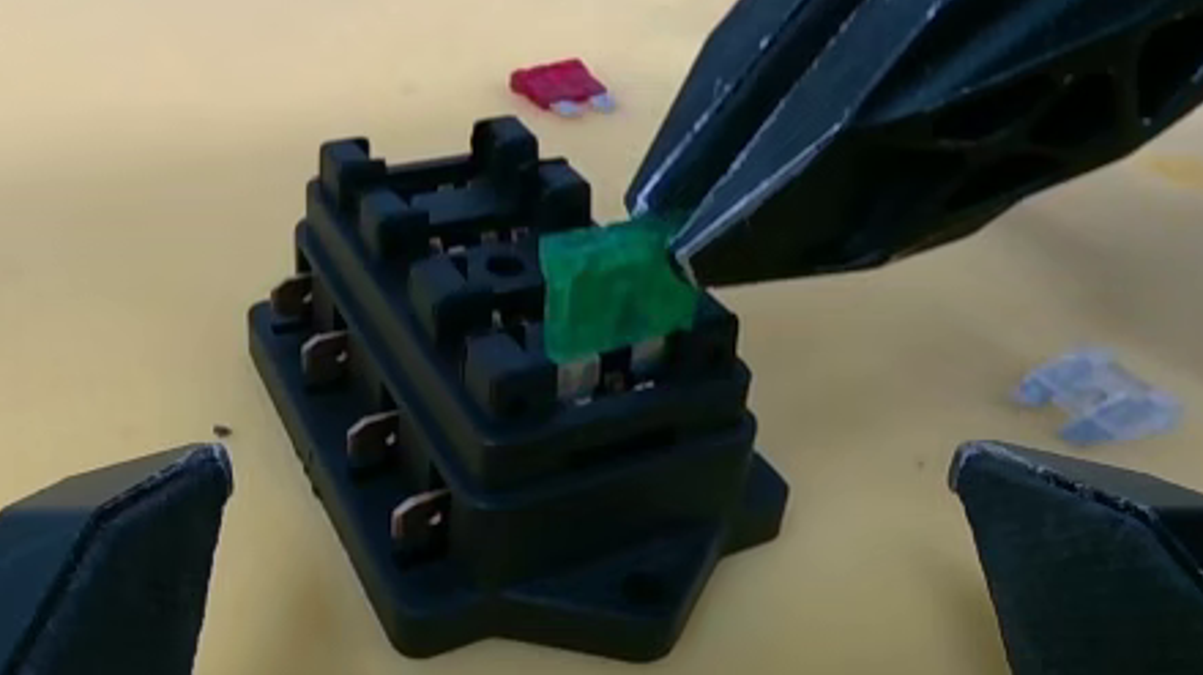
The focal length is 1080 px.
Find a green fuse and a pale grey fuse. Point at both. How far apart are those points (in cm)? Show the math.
Green fuse: pixel (611, 285), depth ≈ 10.5 cm
Pale grey fuse: pixel (1092, 389), depth ≈ 16.6 cm
Offset in the image plane ≈ 8.3 cm
Depth offset = 16.6 - 10.5 = 6.1 cm
Straight-line distance = √(offset in the image plane² + depth offset²) = √(8.3² + 6.1²) = 10.3 cm
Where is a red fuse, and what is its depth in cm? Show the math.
Location: (556, 83)
Edge pixels: (516, 94), (602, 82)
Apparent size = √((602 - 516)² + (94 - 82)²) = 87 px
Physical size ≈ 2.0 cm
Depth = focal length × physical size / apparent size = 1080 × 2.0 / 87 = 24.8 cm
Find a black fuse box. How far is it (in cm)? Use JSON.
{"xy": [512, 383], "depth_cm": 10.8}
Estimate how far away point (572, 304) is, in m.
0.104
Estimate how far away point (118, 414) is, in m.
0.152
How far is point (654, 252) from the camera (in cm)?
10.4
